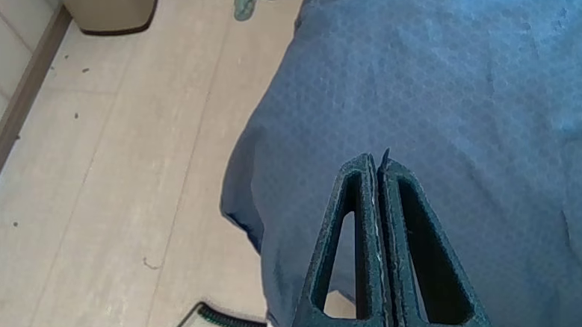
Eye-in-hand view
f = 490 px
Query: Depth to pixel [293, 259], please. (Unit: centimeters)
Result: 36.4 centimeters.
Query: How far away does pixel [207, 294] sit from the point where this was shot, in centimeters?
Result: 93.9 centimeters.
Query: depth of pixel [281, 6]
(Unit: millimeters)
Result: 1242 millimeters.
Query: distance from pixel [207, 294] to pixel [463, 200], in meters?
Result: 0.727 meters.
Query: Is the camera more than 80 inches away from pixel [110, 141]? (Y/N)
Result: N.
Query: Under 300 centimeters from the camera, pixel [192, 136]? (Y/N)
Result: Y.
